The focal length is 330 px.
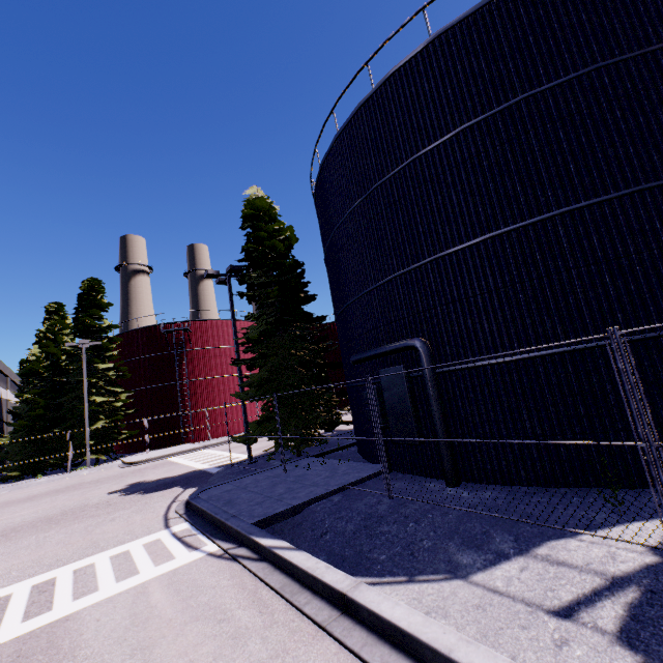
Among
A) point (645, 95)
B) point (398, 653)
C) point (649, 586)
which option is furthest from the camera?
point (645, 95)

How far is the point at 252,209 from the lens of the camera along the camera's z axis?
17984 mm

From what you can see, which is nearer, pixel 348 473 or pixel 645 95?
pixel 645 95

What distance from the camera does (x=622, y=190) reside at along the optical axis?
722 cm

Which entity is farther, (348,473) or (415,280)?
(348,473)

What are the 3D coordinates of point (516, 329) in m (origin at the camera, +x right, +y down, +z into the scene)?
(4.43, -0.04, 7.94)

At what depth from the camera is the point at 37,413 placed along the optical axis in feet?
88.5

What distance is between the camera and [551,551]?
16.9 ft

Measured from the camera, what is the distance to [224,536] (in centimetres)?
796

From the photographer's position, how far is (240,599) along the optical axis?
5402 mm

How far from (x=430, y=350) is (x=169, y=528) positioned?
349 inches

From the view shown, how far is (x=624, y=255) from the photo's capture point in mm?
7102

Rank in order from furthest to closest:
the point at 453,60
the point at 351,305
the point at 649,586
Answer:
the point at 351,305 > the point at 453,60 > the point at 649,586

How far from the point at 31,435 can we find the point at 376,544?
105 ft

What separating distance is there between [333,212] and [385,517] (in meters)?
10.8

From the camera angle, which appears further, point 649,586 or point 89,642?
point 89,642

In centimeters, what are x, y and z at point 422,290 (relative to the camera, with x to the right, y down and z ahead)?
(262, -118, 959)

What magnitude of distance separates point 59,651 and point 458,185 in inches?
474

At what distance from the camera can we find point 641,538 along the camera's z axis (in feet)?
16.5

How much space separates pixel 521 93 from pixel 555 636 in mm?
10589

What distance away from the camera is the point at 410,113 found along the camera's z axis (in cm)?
984

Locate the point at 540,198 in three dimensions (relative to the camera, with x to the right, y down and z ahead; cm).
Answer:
(494, -315, 784)

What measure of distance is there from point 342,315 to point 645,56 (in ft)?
35.0
